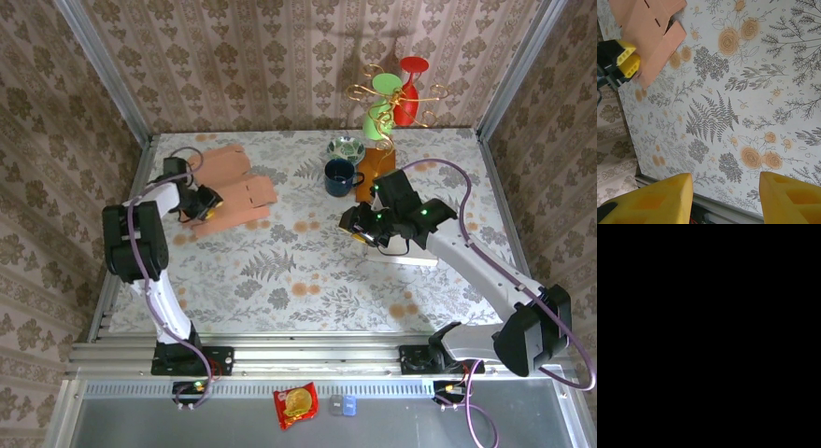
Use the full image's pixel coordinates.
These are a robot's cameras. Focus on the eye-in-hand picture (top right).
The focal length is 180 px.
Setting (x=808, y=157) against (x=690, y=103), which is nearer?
(x=808, y=157)

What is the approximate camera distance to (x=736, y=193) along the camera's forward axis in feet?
1.165

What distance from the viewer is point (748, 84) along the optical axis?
0.912ft

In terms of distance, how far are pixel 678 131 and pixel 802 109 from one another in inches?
11.60

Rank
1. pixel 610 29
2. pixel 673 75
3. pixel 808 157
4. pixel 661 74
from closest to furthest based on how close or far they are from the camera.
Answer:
1. pixel 808 157
2. pixel 673 75
3. pixel 661 74
4. pixel 610 29

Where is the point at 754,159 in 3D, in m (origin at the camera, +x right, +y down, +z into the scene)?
(0.078, 0.079, 0.302)

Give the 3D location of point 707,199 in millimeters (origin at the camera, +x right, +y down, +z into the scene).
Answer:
(-4, 210, 435)

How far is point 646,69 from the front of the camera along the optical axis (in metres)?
0.458

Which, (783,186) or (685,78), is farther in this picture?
(685,78)

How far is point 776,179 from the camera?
7.9 centimetres

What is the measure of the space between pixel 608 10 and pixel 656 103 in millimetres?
327

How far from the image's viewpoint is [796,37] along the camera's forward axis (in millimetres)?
213

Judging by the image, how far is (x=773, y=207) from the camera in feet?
0.224

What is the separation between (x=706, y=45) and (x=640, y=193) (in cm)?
28.9

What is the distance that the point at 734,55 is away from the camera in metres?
0.282

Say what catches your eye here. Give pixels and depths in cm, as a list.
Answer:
- box (650, 28): 39.4 cm

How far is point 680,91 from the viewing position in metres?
0.403

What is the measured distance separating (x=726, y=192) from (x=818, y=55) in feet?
1.003
